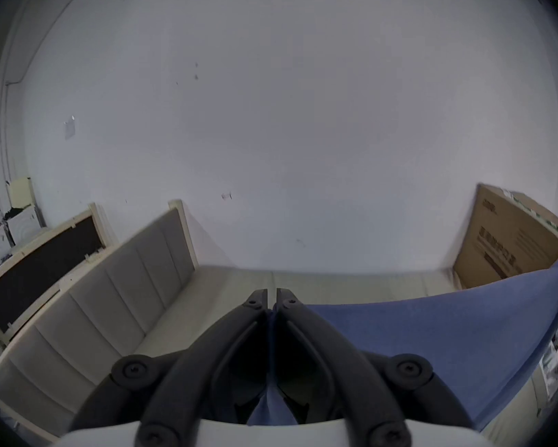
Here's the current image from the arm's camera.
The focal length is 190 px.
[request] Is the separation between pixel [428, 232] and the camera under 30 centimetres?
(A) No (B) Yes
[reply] A
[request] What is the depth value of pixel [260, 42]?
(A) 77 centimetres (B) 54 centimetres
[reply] B
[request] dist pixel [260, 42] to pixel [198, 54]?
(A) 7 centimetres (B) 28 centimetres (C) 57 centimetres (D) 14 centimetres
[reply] B
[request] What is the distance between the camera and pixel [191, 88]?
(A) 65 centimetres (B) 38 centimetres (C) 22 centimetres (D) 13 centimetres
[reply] A
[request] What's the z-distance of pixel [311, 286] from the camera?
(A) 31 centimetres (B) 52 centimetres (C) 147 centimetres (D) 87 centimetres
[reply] D
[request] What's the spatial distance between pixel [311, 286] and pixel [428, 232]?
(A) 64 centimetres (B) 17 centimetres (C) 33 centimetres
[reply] A
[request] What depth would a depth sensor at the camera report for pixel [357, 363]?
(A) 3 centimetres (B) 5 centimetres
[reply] B
